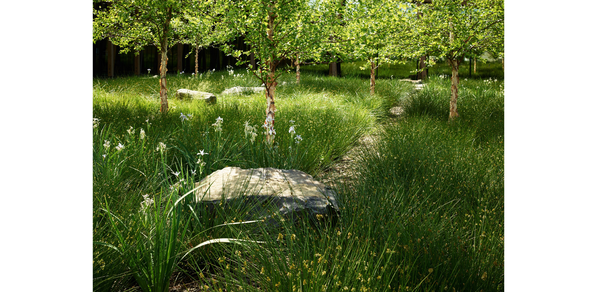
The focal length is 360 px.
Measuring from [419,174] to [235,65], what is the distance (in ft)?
55.3

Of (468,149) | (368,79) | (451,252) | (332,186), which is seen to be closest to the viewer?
(451,252)

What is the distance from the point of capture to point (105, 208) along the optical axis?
2301mm

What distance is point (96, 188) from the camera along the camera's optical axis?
8.16ft

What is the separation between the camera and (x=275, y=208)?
254cm

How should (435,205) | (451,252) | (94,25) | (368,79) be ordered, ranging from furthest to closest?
(368,79)
(94,25)
(435,205)
(451,252)

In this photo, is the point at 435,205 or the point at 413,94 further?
the point at 413,94

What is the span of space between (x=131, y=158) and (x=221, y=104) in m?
4.09

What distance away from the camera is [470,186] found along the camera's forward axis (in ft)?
9.91

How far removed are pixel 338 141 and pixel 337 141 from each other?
5cm

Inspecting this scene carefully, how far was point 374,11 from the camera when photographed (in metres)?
3.94

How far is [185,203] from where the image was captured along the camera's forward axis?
2.54m

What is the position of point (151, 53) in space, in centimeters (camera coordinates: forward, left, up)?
(1440, 592, 370)

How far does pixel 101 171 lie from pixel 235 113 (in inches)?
145

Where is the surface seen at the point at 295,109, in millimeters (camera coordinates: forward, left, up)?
(7324, 74, 748)

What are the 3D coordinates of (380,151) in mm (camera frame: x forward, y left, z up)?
(4125, -924, -68)

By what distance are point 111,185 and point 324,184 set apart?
70.2 inches

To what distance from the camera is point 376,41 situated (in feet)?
14.3

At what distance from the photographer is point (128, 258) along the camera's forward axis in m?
1.93

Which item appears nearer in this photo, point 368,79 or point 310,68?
point 368,79

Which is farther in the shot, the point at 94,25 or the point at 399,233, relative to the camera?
the point at 94,25

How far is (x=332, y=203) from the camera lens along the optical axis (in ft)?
8.79

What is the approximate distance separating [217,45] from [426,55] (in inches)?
478
